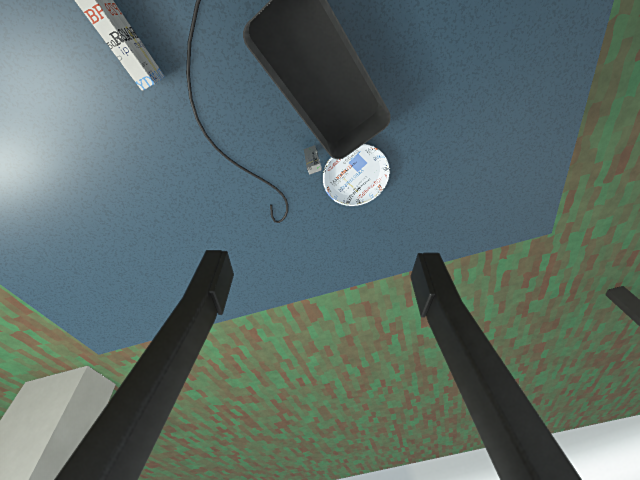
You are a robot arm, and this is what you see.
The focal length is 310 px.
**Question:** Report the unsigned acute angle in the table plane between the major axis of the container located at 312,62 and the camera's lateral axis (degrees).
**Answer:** 54 degrees

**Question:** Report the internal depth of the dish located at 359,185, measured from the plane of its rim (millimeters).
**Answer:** 16mm

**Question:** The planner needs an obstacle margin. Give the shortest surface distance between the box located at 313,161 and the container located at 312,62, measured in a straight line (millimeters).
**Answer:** 17mm

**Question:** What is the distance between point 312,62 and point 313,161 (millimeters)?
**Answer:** 133mm

